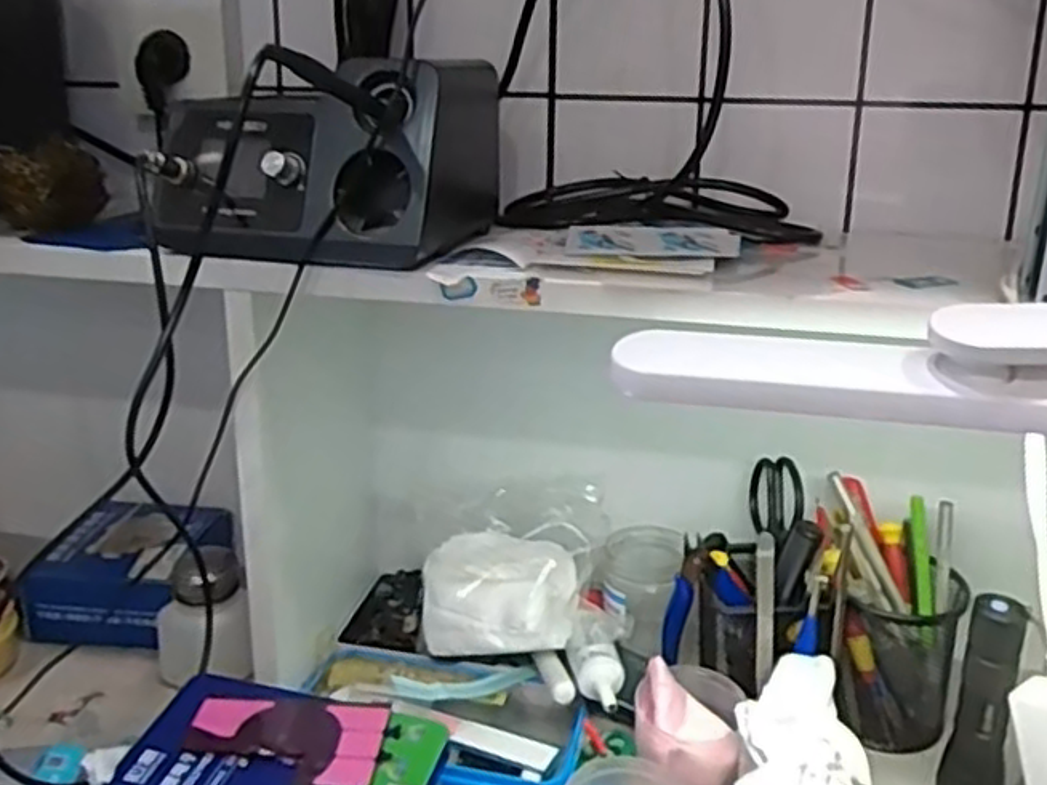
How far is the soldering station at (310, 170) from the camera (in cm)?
52.4
